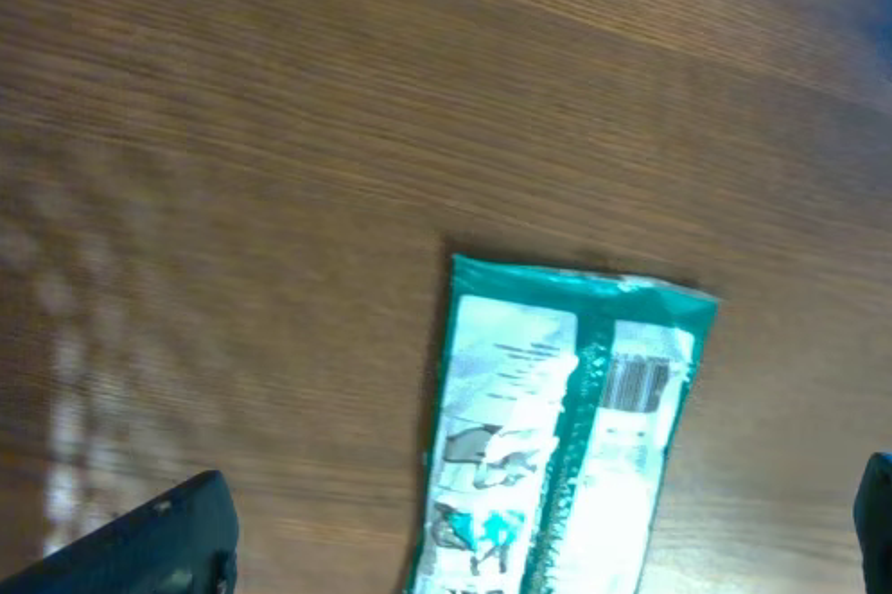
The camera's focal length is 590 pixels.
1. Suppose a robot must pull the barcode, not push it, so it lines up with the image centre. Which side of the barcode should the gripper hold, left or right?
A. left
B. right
A
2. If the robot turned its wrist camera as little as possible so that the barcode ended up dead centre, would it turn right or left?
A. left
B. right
B
